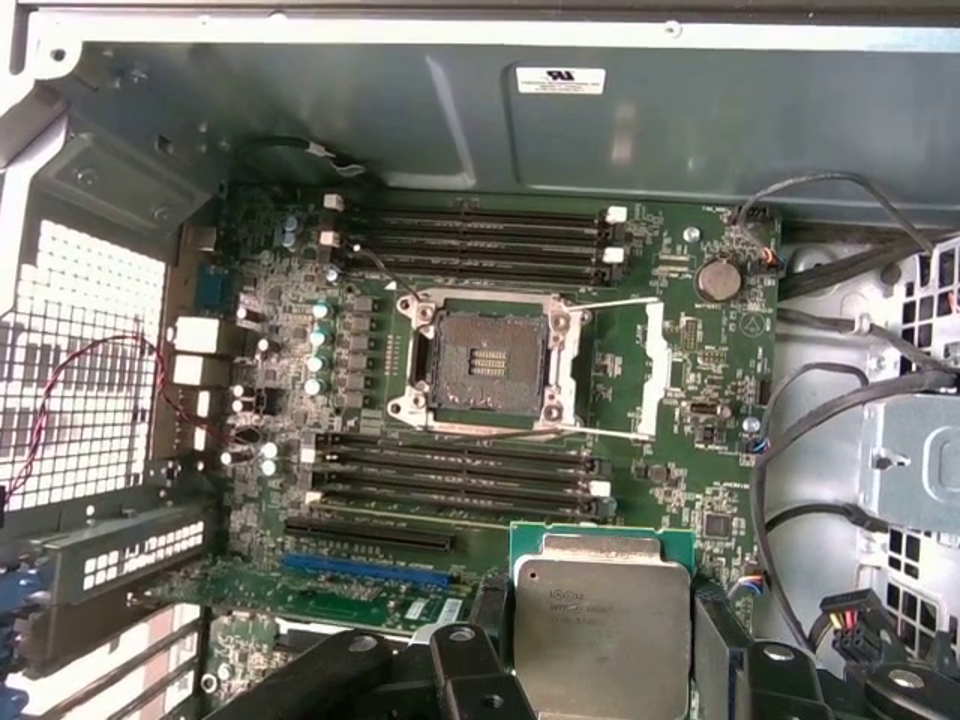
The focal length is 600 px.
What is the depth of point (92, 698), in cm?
24.5
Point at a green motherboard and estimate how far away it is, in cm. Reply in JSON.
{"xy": [477, 363], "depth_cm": 31.3}
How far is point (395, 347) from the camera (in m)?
0.32
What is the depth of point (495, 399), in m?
0.31
